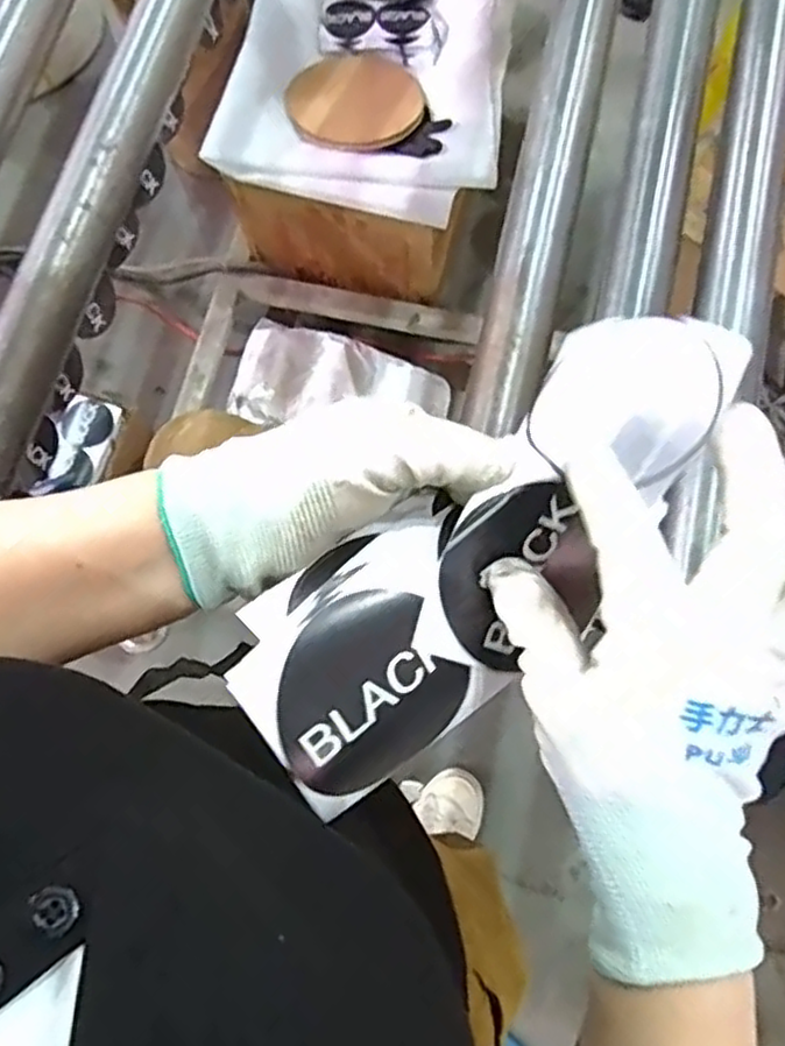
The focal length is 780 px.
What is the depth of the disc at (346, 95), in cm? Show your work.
Endpoints: (284, 102), (426, 102)
Real span ≈ 20.5 cm
Span in the image = 426 - 284 = 142 px
Depth = focal length × real span / span in the image = 780 × 20.5 / 142 = 112.6 cm
